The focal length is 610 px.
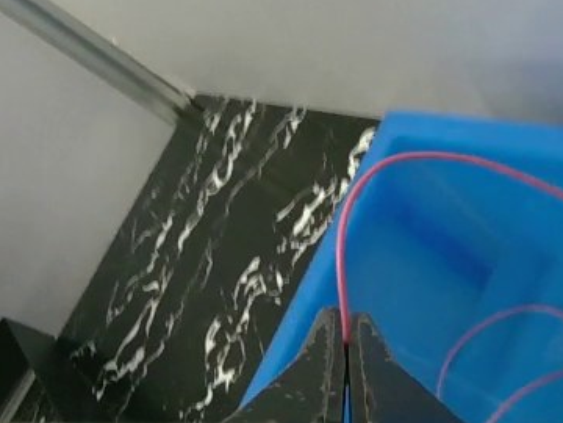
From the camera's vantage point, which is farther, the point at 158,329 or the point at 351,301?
the point at 158,329

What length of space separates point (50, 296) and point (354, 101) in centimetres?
39.5

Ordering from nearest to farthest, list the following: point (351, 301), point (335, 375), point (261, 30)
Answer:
point (335, 375) < point (351, 301) < point (261, 30)

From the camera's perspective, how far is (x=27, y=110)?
61.6 cm

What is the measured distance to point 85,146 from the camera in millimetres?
652

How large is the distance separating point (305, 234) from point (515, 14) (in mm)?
231

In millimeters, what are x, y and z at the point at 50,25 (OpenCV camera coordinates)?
(-211, -170, 599)

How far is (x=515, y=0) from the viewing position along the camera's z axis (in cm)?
23.0

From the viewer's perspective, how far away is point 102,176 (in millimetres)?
668

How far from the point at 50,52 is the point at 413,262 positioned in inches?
18.65

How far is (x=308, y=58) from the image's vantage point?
0.400 meters

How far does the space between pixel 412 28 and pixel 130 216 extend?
40.3cm

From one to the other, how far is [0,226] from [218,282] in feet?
0.874

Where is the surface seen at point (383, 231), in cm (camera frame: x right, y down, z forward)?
(4.4, 0.8, 26.1)

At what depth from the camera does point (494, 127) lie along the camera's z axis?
0.722ft

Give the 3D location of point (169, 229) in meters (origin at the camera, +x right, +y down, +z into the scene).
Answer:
(-0.098, 0.017, 0.563)

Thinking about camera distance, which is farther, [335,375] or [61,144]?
[61,144]

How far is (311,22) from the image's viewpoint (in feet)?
1.132

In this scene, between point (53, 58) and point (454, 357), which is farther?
point (53, 58)

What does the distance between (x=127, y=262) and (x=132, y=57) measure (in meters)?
0.208

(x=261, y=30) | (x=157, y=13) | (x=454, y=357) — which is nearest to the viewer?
(x=454, y=357)

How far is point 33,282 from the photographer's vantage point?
650mm

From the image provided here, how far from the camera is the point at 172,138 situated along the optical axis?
636mm
